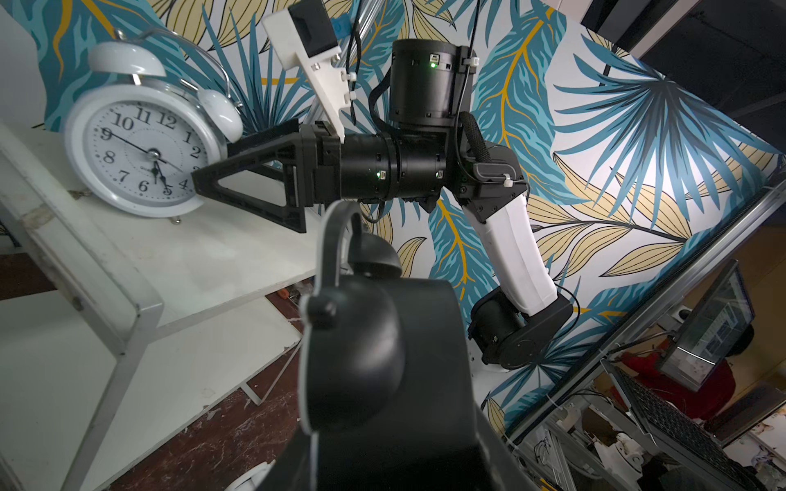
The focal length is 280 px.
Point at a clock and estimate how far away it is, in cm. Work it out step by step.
Location: (148, 130)
Opposite edges: (111, 203), (170, 84)
Apparent size = √((170 − 111)² + (203 − 84)²) = 133 px
Actual size ≈ 8.8 cm
Depth = focal length × actual size ÷ apparent size = 280 × 8.8 ÷ 133 = 18.5 cm
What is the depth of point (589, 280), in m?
0.705
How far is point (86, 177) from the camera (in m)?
0.181
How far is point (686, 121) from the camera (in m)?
0.608
